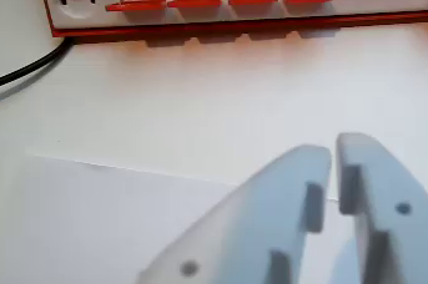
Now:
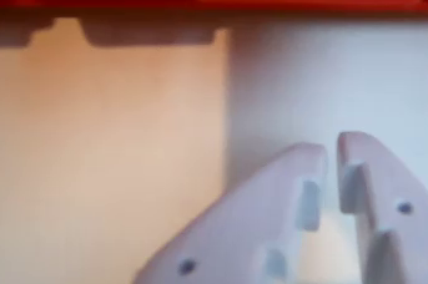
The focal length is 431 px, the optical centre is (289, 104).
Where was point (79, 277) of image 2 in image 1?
[252, 100]
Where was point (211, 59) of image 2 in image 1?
[285, 42]
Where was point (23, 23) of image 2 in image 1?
[233, 36]
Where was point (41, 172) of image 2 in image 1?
[240, 73]
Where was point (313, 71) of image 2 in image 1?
[317, 44]
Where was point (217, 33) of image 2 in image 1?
[287, 35]
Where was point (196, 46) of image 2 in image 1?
[281, 39]
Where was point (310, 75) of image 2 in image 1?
[316, 45]
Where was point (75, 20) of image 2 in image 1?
[247, 34]
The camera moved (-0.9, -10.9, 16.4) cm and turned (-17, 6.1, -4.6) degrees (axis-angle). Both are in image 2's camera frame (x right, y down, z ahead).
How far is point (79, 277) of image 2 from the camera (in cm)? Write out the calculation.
Same point in image 1: (252, 100)
Lens distortion: small
With the camera's turn undone = (252, 100) rotated by (17, -6.1, 4.6) degrees = (208, -38)
Disparity in y = -38 - 277 = -315 px
Pixels from centre = -38 - 104 = -142 px
Depth = (focal length * move down - pixels from centre * move ahead) / disparity = (431 * (-10.9) - (-142) * 16.4) / (-315) = (-4697.9 - (-2328.8)) / (-315) = -2369.1 / (-315) = 7.5 cm
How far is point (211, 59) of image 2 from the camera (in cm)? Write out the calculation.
Same point in image 1: (285, 42)
Lens distortion: small
With the camera's turn undone = (285, 42) rotated by (17, -6.1, 4.6) degrees = (247, -102)
Disparity in y = -102 - 59 = -161 px
Pixels from centre = -102 - 104 = -206 px
Depth = (focal length * move down - pixels from centre * move ahead) / disparity = (431 * (-10.9) - (-206) * 16.4) / (-161) = (-4697.9 - (-3378.4)) / (-161) = -1319.5 / (-161) = 8.2 cm
